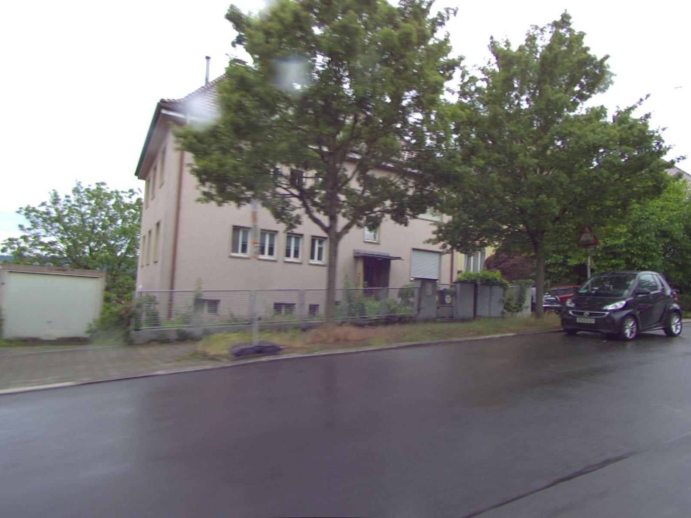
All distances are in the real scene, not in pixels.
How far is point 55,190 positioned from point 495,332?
113 ft

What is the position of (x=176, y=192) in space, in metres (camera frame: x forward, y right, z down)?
(15.30, -6.21, -2.34)

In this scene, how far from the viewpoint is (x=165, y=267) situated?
15147 mm

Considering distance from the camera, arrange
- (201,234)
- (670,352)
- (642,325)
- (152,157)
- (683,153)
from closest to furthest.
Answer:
(670,352), (642,325), (683,153), (201,234), (152,157)

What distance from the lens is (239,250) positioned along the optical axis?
55.0ft

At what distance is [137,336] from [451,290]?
10.7 m

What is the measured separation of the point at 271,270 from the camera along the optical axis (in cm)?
1729

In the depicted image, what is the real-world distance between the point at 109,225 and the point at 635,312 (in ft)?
120

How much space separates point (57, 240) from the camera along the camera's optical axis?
3104 cm

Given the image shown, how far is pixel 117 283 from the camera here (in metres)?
32.1

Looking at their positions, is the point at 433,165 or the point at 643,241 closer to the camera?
the point at 433,165

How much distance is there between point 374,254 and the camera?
19.9 m

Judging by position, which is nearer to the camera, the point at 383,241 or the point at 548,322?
the point at 548,322

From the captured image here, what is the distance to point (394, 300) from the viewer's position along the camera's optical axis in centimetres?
1698

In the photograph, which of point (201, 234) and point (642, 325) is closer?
point (642, 325)

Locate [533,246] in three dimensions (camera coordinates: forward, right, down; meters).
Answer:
(13.15, 5.64, -0.36)

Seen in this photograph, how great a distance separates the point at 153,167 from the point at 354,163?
14.3 metres

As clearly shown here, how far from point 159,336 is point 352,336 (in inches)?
193

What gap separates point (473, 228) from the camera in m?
14.1

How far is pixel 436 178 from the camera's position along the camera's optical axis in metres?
10.5

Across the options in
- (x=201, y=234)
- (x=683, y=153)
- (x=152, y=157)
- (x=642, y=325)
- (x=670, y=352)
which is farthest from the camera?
(x=152, y=157)

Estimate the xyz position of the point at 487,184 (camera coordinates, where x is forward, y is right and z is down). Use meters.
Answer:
(11.20, 3.64, -1.84)

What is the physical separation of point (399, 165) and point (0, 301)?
13.1 m
